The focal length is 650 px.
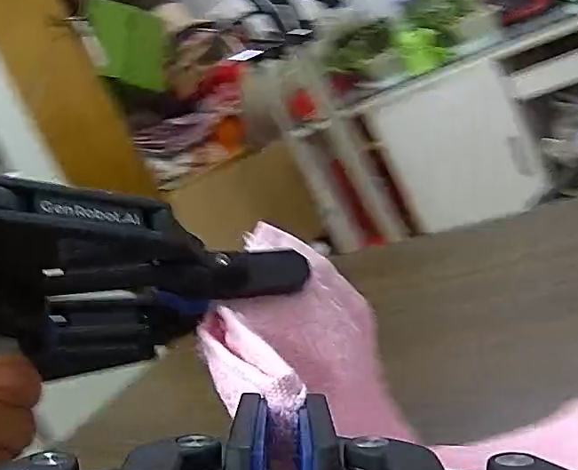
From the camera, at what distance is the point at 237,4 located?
2404 mm

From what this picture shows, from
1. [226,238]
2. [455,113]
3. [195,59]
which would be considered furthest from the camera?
[195,59]

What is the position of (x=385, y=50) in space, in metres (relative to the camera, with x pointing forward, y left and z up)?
(1.839, -0.276, 0.529)

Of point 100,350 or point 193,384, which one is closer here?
point 100,350

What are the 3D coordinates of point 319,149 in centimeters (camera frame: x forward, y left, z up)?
(185.8, -8.4, 24.0)

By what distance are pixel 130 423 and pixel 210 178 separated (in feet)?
3.983

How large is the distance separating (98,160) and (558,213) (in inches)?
63.77

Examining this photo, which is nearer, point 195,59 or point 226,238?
point 226,238

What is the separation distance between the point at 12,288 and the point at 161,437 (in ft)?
1.289

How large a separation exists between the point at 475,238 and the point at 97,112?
63.58 inches

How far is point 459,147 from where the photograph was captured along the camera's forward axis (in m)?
1.625

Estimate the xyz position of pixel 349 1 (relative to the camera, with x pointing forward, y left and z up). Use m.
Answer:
(2.035, -0.193, 0.749)

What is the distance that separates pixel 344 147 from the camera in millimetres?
1596

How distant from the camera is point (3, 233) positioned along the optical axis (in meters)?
0.181

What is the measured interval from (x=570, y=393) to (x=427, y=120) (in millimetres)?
1371

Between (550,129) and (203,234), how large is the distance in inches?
36.42

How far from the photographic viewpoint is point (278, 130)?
2.081 meters

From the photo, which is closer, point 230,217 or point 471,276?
point 471,276

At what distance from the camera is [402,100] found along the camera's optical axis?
1658 millimetres

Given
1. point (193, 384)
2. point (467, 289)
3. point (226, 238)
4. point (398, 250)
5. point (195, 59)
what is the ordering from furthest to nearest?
point (195, 59) → point (226, 238) → point (398, 250) → point (193, 384) → point (467, 289)

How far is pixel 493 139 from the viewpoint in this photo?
1.561 meters

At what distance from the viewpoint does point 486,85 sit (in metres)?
1.514

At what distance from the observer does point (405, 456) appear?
92 mm
